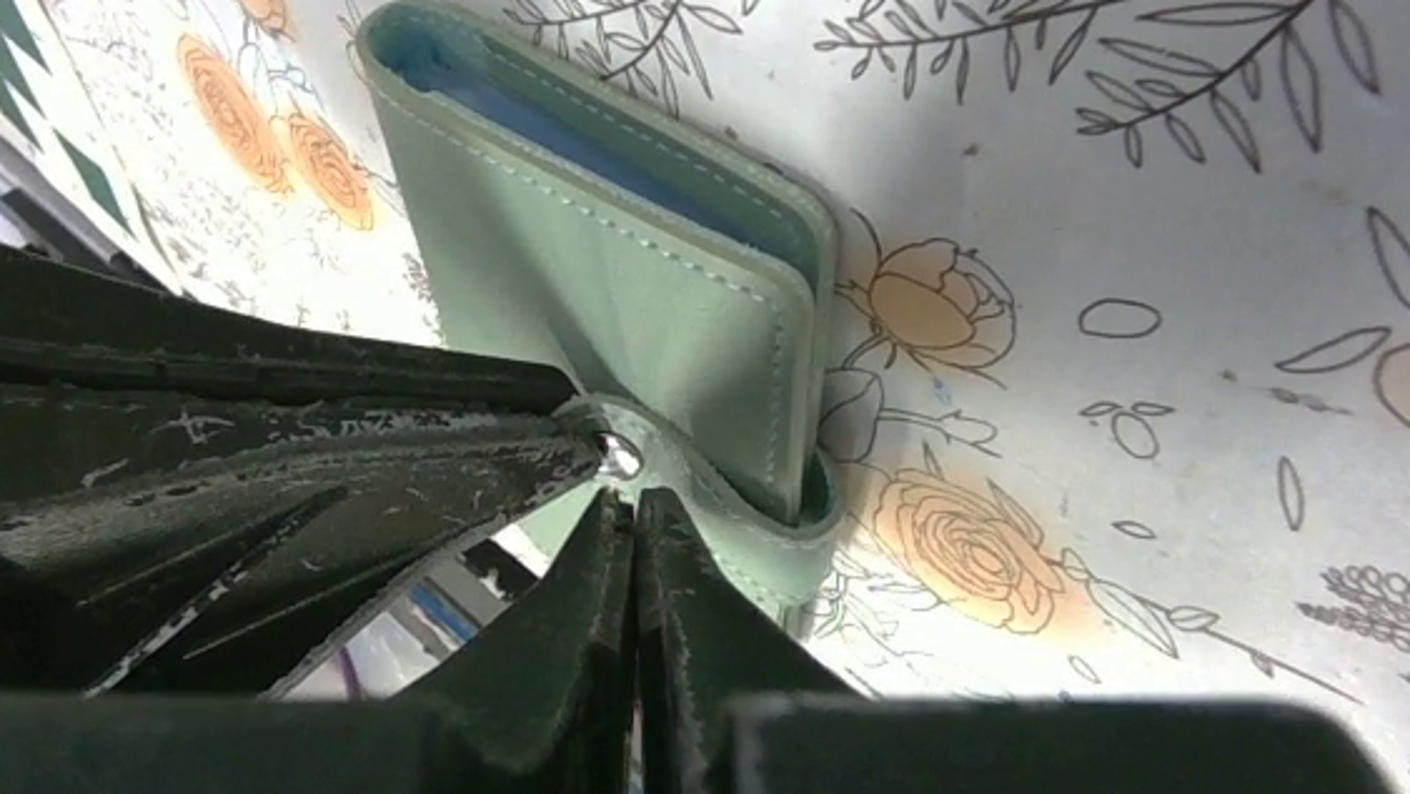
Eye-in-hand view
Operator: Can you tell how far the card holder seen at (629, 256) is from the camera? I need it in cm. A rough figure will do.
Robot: 13 centimeters.
